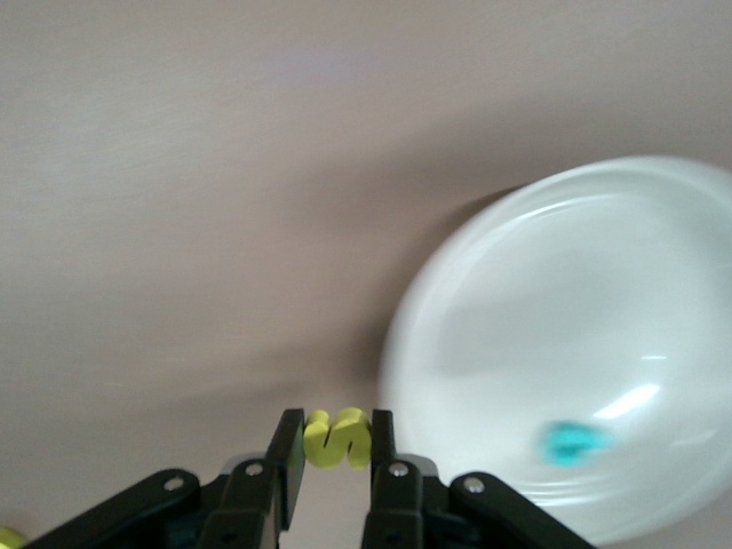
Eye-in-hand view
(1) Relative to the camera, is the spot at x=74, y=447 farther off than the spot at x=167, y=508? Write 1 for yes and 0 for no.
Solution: 1
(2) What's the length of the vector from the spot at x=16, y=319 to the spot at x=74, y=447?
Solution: About 7.2 centimeters
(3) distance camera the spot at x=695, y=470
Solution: About 23.5 centimeters
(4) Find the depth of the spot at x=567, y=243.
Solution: About 20.8 centimeters
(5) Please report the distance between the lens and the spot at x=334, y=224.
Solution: About 20.4 centimeters
